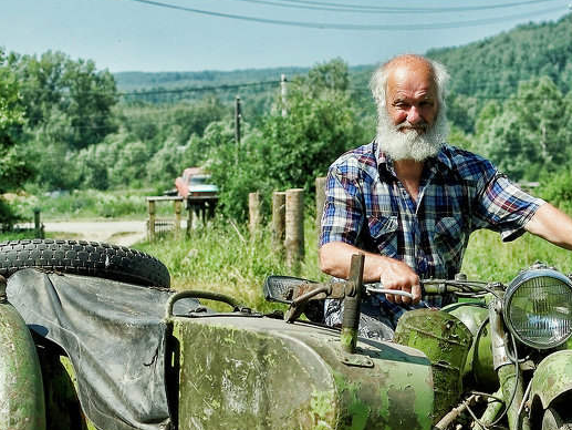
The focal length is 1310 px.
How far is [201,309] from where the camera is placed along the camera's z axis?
16.4 feet

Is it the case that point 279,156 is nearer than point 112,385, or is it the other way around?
point 112,385

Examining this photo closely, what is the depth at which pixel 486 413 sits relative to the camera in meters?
4.80

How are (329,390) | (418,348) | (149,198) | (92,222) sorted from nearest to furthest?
(329,390)
(418,348)
(149,198)
(92,222)

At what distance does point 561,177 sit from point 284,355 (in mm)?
74372

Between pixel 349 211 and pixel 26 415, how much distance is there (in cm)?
152

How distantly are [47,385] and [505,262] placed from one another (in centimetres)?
1473

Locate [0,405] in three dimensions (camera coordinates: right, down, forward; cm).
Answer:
(-110, 73, 506)

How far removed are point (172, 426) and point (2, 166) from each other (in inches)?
1491

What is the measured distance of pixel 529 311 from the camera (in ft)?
15.4

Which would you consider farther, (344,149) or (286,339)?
(344,149)

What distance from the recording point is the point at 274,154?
1487 inches

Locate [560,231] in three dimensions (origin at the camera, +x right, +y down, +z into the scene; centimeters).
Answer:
(110, 6, 526)

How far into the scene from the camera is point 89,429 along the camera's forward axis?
5.15 meters

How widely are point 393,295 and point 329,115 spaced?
34257mm

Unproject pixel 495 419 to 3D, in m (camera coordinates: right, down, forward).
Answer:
(0.77, 0.75, 4.78)

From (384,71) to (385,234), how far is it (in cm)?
68

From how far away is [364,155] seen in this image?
5.49 m

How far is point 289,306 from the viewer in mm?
4721

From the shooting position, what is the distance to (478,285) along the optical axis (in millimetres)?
4735

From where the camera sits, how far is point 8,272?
5.71m

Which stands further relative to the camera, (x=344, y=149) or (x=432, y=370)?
(x=344, y=149)

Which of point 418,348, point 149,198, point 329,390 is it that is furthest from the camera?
point 149,198
